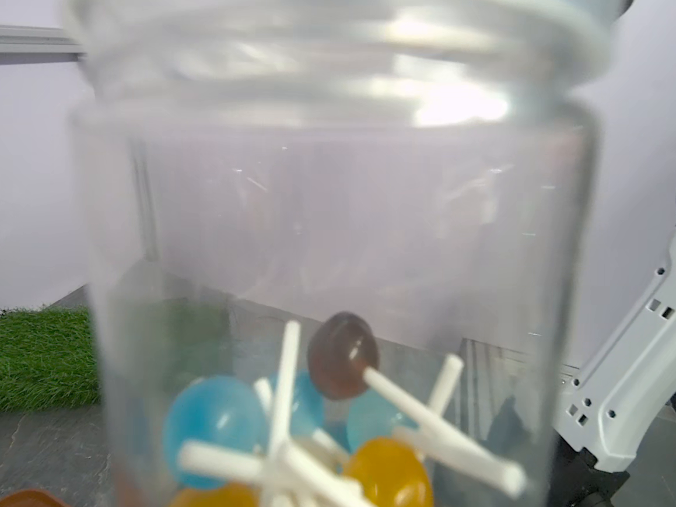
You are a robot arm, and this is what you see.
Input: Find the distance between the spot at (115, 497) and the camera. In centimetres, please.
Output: About 39.4 cm
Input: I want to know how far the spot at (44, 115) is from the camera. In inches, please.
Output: About 24.2 in
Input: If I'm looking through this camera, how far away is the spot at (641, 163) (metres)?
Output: About 0.577 m
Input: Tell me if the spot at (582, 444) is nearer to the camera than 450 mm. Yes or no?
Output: Yes
